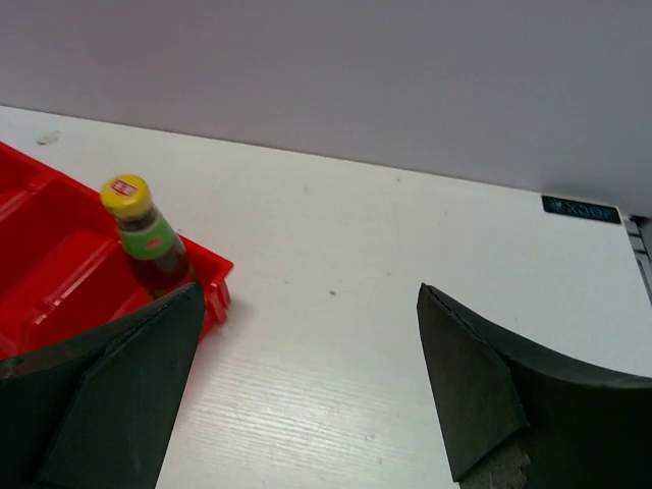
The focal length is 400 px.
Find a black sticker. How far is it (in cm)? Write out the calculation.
Pixel: (553, 204)
Opposite edges: (543, 203), (618, 216)
Span in the image = sqrt((618 - 543)^2 + (216 - 203)^2) = 76 px
Physical span: about 10.9 cm
Depth = focal length * physical span / span in the image = 400 * 10.9 / 76 = 57.4 cm
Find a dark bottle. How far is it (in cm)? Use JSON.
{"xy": [159, 260], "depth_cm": 33.6}
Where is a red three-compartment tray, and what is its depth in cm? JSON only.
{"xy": [66, 280], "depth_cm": 36.9}
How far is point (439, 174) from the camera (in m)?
0.581
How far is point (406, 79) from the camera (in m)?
0.469
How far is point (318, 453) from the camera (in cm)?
37.4
